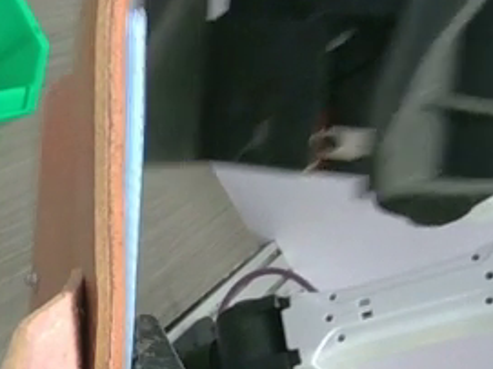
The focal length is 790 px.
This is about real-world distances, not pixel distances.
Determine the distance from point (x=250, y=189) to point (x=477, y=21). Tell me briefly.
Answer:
Roughly 754 mm.
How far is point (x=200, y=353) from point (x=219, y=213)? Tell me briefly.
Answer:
Roughly 269 mm.
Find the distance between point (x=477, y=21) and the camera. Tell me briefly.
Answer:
Its depth is about 238 mm.
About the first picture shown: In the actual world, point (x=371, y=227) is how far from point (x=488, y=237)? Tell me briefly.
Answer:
Best guess: 128 mm.
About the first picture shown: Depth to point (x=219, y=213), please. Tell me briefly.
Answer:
Point (x=219, y=213) sits about 937 mm away.
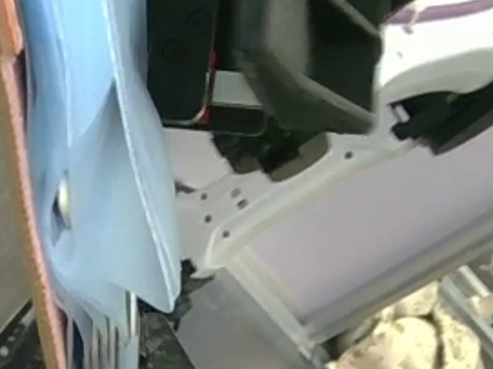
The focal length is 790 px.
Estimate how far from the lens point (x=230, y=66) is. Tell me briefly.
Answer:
212 mm, roughly.
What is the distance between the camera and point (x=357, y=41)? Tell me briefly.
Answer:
It's about 199 mm away.
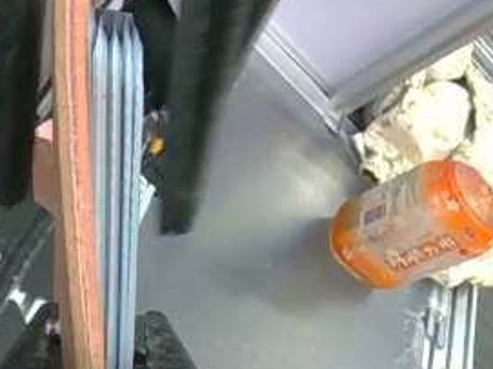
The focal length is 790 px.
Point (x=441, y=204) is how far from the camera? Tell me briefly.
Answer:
Roughly 771 mm from the viewpoint.
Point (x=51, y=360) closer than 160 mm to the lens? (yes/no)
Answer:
yes
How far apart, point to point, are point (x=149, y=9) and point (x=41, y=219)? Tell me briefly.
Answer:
Somewhere around 179 mm.
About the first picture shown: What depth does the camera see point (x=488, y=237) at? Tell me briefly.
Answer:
878 mm or so.
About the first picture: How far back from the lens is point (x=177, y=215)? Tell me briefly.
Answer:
865 mm from the camera.
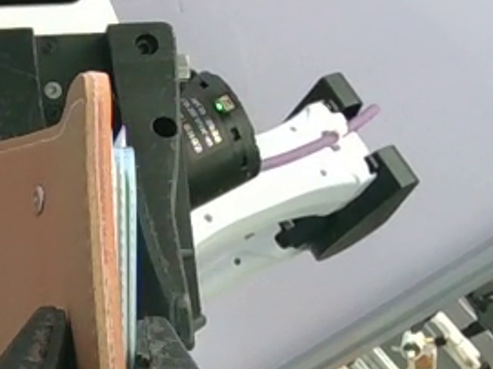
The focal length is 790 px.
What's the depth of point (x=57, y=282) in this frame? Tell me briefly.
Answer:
I'd estimate 134 mm.
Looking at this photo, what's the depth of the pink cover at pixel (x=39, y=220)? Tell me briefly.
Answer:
141 mm from the camera.
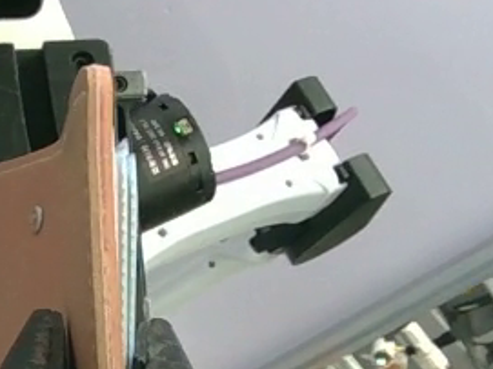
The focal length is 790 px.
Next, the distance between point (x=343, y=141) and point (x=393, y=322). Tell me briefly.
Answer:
It's about 221 mm.
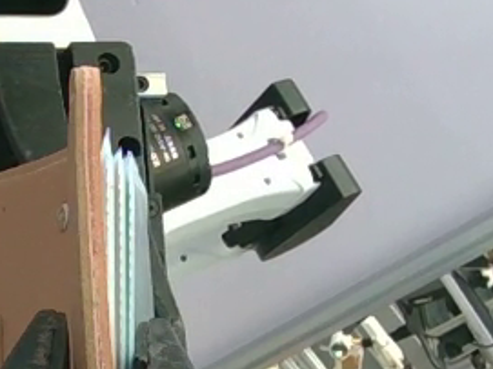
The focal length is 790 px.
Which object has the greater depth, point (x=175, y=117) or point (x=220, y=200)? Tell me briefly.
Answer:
It would be point (x=220, y=200).
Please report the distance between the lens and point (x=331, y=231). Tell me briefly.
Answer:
Maybe 925 mm.
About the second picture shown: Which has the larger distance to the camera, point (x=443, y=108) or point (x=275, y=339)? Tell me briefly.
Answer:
Probably point (x=275, y=339).
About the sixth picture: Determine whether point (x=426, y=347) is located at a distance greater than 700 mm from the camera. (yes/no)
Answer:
yes
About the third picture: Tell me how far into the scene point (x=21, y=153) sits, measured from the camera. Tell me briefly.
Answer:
129 mm or so.
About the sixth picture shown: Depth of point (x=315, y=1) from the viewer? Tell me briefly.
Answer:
847 mm from the camera.
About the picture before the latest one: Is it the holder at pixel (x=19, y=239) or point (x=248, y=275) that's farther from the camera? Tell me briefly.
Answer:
Point (x=248, y=275), it's more distant.
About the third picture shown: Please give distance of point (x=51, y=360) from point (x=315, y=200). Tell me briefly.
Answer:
That's roughly 784 mm.
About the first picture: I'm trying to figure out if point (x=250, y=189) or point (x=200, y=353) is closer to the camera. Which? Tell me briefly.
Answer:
Should be point (x=200, y=353).
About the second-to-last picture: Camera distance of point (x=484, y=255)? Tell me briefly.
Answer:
Depth: 897 mm.
